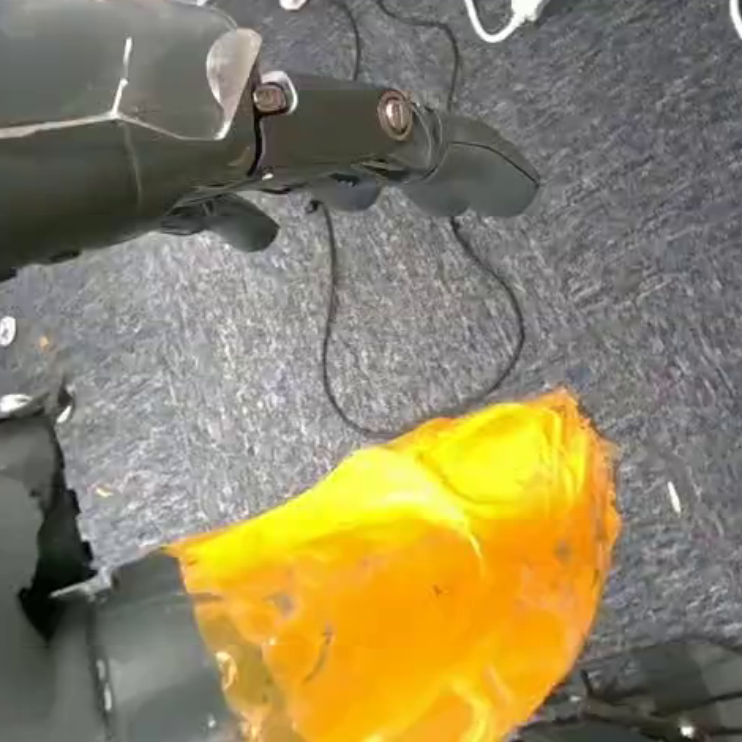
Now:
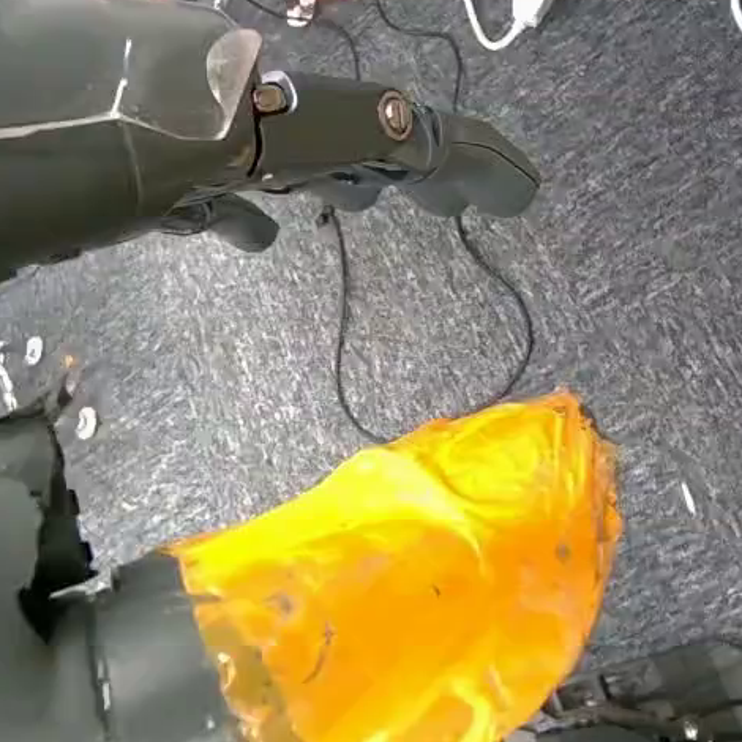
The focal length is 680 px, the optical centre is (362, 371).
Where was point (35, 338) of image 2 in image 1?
[8, 318]
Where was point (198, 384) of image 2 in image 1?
[179, 370]
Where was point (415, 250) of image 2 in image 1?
[407, 241]
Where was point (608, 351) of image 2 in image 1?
[598, 349]
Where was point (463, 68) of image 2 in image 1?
[460, 60]
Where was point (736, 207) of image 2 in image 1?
[729, 210]
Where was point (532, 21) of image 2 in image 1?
[532, 15]
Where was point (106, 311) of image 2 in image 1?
[84, 293]
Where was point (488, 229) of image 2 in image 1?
[481, 223]
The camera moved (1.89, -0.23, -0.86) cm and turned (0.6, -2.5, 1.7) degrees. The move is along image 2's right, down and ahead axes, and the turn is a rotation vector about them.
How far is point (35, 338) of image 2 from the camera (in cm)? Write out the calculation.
Same point in image 1: (8, 318)
Lens distortion: small
With the camera's turn undone = (8, 318) rotated by (-0.6, 2.5, -1.7) degrees = (44, 336)
Shift in x = 44 - 35 = 9 px, too small to triangulate
Depth by eye ≈ 113.7 cm
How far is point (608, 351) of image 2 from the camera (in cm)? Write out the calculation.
Same point in image 1: (598, 349)
Lens distortion: small
With the camera's turn undone = (598, 349) rotated by (-0.6, 2.5, -1.7) degrees = (631, 348)
Shift in x = 631 - 608 = 23 px
Pixels from centre = 631 - 362 = 269 px
Depth = (focal length · move right - pixels from centre · move ahead) / shift = (680 · 1.89 - 269 · (-0.86)) / 23 = (1285.2 - (-231.34)) / 23 = 1516.54 / 23 = 65.9 cm
